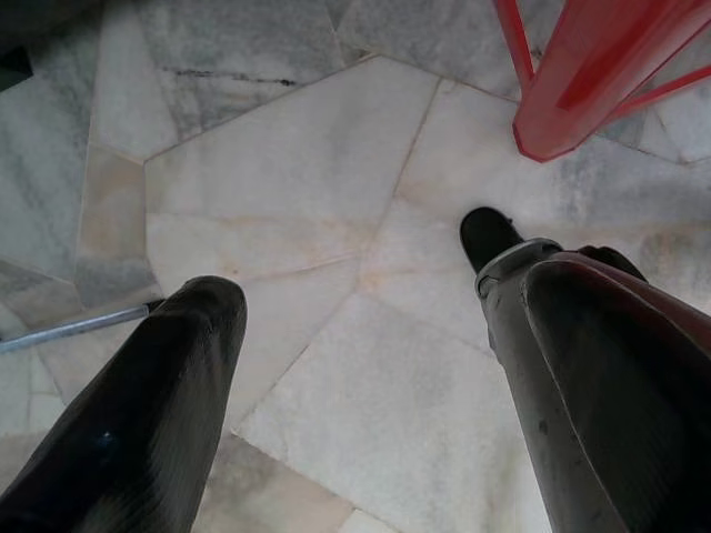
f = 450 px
camera to pixel (459, 512) distance pls
(Unit: cm)

66.0 cm

Range to pixel (388, 241) in cm?

63.8 cm

Of pixel (566, 126) and pixel (517, 151), which lies nearer to the camera?

Pixel (566, 126)

Determine whether pixel (421, 100) is positioned at a distance of less than 100 cm from the camera.

Yes

How far does pixel (662, 52) lie from the point of view of this shot in cm?

26.2 cm

Let me know the depth of pixel (360, 470). (Unit: cm)

68.6 cm

What is the true 3D distance from pixel (566, 126) to pixel (662, 52) in cm?

18.9 cm

